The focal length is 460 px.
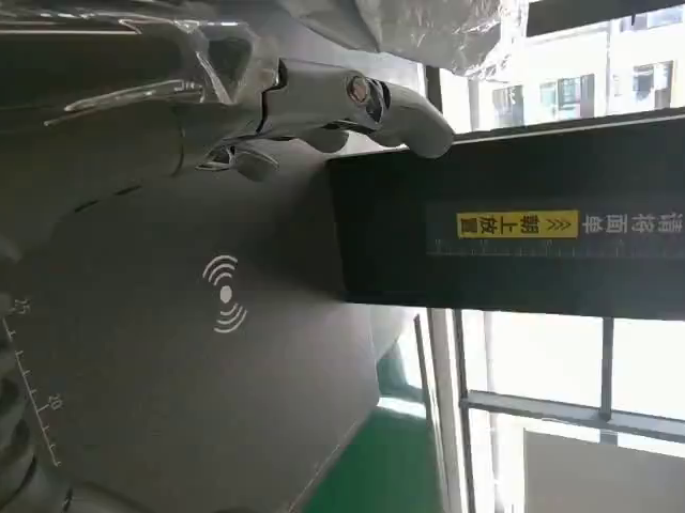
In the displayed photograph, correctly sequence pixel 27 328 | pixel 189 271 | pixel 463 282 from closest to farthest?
pixel 27 328, pixel 189 271, pixel 463 282

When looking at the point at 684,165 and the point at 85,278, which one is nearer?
the point at 85,278

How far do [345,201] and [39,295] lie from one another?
0.956 ft

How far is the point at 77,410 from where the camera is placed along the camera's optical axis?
0.223 meters

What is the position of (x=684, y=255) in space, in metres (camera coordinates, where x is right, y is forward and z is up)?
(0.250, 0.333, 0.000)

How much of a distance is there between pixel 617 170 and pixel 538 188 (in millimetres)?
55

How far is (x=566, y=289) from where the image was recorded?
37.6 cm

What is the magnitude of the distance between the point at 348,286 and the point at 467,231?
0.136 meters

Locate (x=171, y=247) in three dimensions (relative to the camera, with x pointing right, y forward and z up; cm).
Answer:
(-10.5, 28.2, 0.6)

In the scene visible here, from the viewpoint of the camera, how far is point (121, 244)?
24.7 centimetres

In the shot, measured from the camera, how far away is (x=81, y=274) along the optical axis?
22.5 cm

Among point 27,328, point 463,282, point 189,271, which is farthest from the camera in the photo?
point 463,282

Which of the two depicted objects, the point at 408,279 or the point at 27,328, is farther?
the point at 408,279

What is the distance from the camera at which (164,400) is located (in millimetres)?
275

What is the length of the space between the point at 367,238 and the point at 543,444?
3.119 metres

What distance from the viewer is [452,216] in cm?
40.2

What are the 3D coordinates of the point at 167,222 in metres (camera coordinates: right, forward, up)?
(-0.107, 0.278, 0.021)

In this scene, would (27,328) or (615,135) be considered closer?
(27,328)

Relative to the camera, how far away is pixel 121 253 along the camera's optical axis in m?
0.247

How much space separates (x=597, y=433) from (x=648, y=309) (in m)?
3.011

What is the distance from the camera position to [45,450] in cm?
20.8

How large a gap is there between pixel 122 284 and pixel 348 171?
25.0 centimetres

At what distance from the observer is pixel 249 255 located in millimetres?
355
